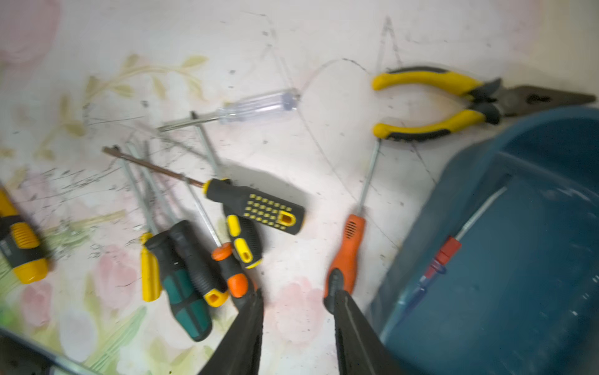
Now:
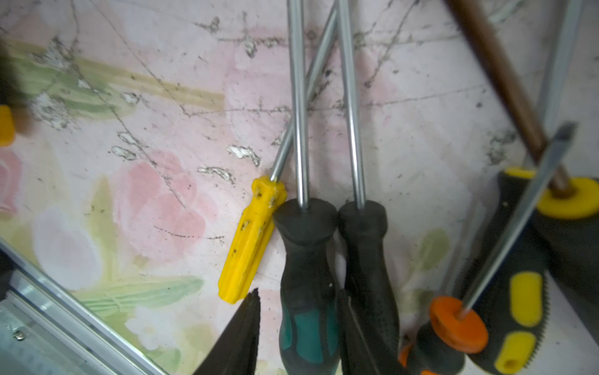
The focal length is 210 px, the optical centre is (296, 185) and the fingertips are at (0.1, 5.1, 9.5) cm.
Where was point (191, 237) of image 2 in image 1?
[132, 282]
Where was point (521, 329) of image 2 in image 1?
[236, 238]
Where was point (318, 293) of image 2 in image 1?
[169, 268]
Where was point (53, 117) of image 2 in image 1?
[63, 255]
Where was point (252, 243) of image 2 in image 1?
[146, 262]
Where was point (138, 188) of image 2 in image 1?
[104, 269]
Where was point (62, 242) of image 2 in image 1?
[74, 326]
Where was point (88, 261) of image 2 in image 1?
[89, 331]
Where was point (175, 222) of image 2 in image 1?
[123, 278]
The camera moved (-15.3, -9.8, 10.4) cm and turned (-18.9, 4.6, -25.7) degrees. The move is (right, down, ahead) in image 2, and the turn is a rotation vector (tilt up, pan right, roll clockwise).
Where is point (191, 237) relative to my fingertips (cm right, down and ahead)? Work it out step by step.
In image 1: (132, 282)
Lens distortion: small, but non-square pixels can throw off triangulation
Estimated depth ≈ 12.7 cm
Right of the camera ≈ -6.3 cm
Down from the camera ≈ 3.0 cm
Offset = (right, down, depth) - fingertips = (-6.3, 3.0, 12.7) - (0.1, 5.1, 9.5) = (-6.4, -2.1, 3.2) cm
Between the fingers? no
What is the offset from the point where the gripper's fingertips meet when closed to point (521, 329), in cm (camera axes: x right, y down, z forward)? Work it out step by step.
In image 1: (236, 238)
Lens distortion: small
With the camera's turn undone = (236, 238) rotated by (18.9, -4.6, 25.7) degrees = (216, 135)
Disparity in x = 216 - 521 = -305 px
Pixels from centre = 216 - 296 = -80 px
Depth = (focal length * move right - pixels from centre * move ahead) / disparity = (210 * (-15.3) - (-80) * 10.4) / (-305) = (-3213 - (-832)) / (-305) = -2381 / (-305) = 7.8 cm
Right of the camera ≈ 8.4 cm
Down from the camera ≈ 5.0 cm
Offset = (right, down, depth) - fingertips = (8.4, 5.0, 7.8) - (0.1, 5.1, 9.5) = (8.3, -0.1, -1.7) cm
Between the fingers? no
